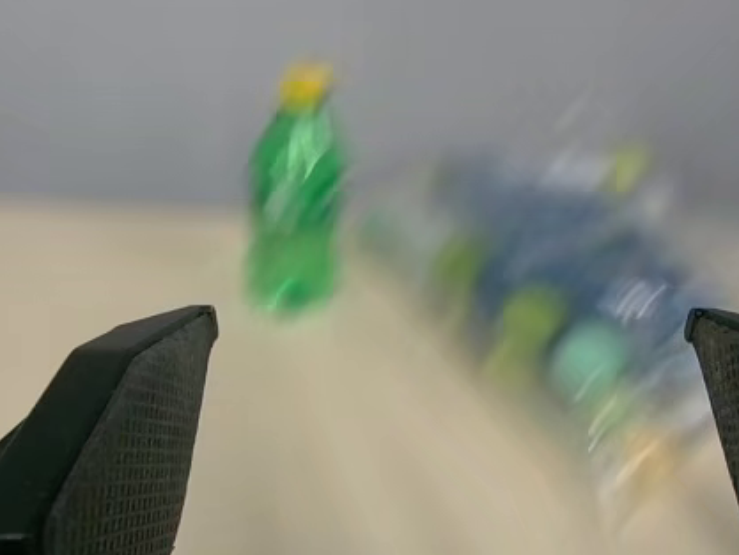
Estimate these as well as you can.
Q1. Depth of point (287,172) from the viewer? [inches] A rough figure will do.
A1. 17 in.

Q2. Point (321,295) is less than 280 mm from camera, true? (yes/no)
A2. No.

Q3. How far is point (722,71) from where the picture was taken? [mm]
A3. 798 mm.

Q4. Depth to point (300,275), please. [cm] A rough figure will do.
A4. 46 cm.

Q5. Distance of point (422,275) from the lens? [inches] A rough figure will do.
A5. 18 in.

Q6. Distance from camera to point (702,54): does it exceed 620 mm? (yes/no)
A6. Yes.

